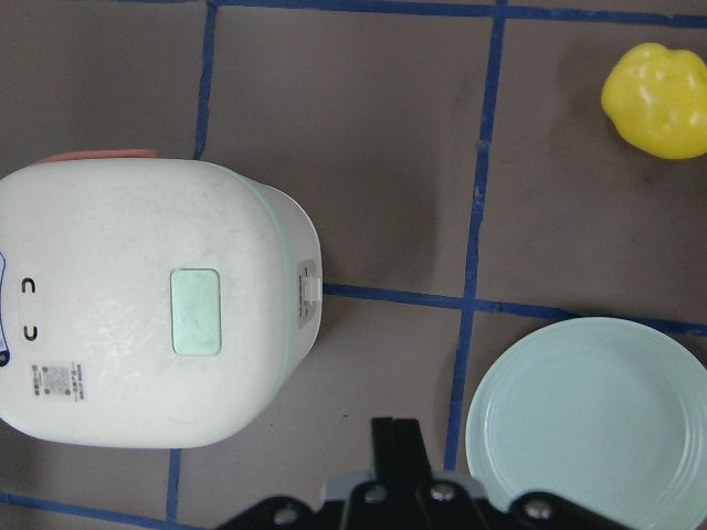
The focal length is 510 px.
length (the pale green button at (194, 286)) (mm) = 44
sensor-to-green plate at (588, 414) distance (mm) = 418
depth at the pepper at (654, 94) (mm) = 360
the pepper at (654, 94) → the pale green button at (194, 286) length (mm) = 335
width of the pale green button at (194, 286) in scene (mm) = 25
